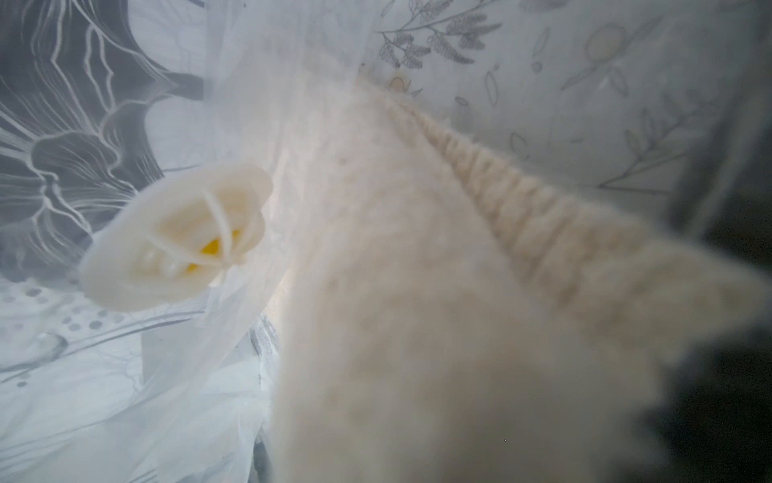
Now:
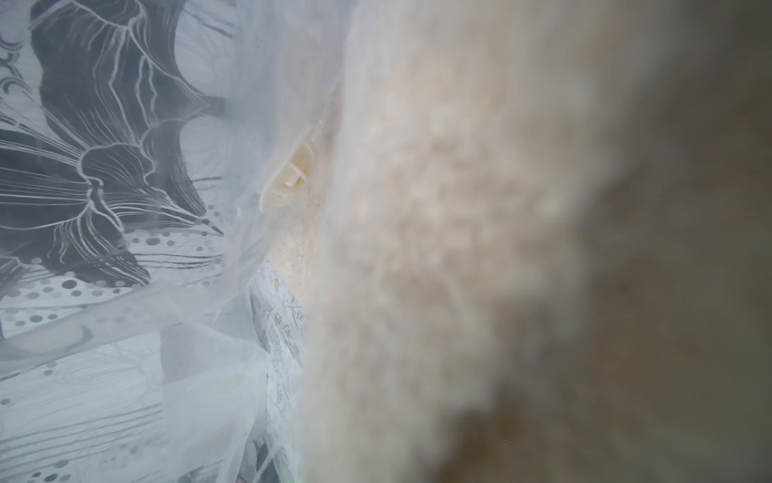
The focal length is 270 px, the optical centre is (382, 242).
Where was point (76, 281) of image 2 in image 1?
[41, 288]
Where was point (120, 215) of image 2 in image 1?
[83, 213]
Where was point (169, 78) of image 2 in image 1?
[126, 53]
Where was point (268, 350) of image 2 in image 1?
[259, 352]
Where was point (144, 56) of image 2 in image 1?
[91, 26]
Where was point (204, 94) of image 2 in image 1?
[169, 72]
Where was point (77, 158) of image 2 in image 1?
[24, 151]
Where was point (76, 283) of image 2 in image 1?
[40, 290]
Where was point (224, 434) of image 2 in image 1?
[218, 438]
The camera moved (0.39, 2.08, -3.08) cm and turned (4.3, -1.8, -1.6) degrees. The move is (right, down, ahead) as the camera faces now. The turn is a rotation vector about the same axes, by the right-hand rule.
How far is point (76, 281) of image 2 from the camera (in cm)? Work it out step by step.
Match in image 1: (41, 288)
Lens distortion: small
Corrected for the turn = (41, 288) rotated by (-4.3, 1.8, 1.6) degrees = (56, 298)
Disparity in x = 56 - 76 = -20 px
Pixels from centre = 56 - 382 = -326 px
Depth = (focal length · move right - pixels from centre · move ahead) / disparity = (270 · 0.39 - (-326) · (-3.08)) / (-20) = (105.3 - 1004.08) / (-20) = -898.78 / (-20) = 44.9 cm
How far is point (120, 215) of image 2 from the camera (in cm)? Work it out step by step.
Match in image 1: (83, 213)
Lens distortion: small
Corrected for the turn = (83, 213) rotated by (-4.3, 1.8, 1.6) degrees = (104, 226)
Disparity in x = 104 - 120 = -16 px
Pixels from centre = 104 - 382 = -278 px
Depth = (focal length · move right - pixels from centre · move ahead) / disparity = (270 · 0.39 - (-278) · (-3.08)) / (-16) = (105.3 - 856.24) / (-16) = -750.94 / (-16) = 46.9 cm
